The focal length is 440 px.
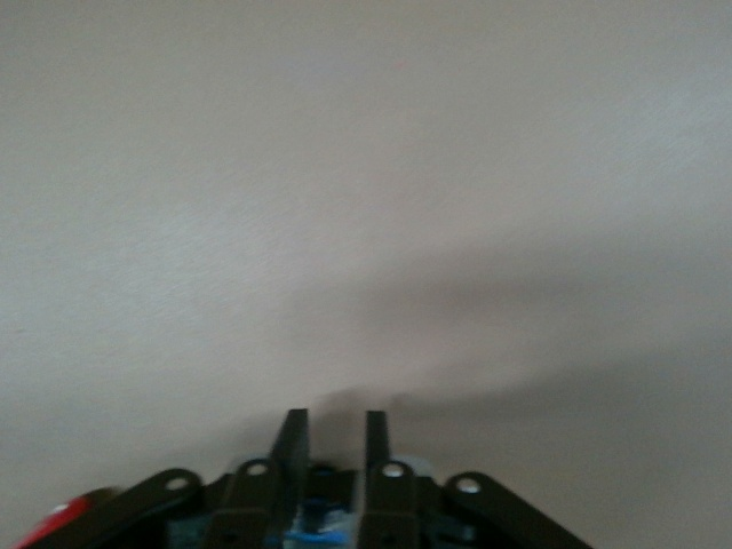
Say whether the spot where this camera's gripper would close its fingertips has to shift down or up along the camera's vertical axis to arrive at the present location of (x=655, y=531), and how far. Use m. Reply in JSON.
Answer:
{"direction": "down", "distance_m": 0.046}

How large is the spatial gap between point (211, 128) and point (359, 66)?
0.225 ft

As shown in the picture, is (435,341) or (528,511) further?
(435,341)

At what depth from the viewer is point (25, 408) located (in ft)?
0.640

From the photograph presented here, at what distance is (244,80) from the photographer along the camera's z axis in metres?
0.188

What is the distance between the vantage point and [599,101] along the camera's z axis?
18.0 centimetres

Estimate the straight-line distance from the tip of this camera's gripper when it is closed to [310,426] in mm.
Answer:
28

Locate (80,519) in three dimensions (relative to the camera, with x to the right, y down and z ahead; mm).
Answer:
(-64, 54, 97)

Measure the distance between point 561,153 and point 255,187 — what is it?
12.8 centimetres

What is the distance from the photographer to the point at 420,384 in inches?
7.30

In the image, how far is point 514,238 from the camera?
0.600ft

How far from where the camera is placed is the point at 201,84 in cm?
18.9

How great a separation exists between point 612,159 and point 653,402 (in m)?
0.101

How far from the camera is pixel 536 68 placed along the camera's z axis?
181 mm

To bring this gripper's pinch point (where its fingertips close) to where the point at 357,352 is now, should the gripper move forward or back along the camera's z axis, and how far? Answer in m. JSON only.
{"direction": "forward", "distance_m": 0.023}

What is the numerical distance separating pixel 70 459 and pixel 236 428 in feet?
0.252

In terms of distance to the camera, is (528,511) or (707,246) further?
(707,246)

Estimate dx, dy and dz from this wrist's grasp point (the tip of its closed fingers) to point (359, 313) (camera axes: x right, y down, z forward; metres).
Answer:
(0.007, -0.044, 0.023)

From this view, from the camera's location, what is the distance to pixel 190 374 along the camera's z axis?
0.626 ft

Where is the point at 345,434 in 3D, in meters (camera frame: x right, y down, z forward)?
(-0.010, 0.067, 0.187)

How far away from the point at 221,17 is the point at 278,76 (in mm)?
36

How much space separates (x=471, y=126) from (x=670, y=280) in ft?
0.339

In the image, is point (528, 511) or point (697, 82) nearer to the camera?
point (528, 511)

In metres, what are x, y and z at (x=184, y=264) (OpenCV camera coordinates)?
(-0.079, -0.005, 0.190)

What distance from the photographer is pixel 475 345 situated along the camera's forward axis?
0.184 metres
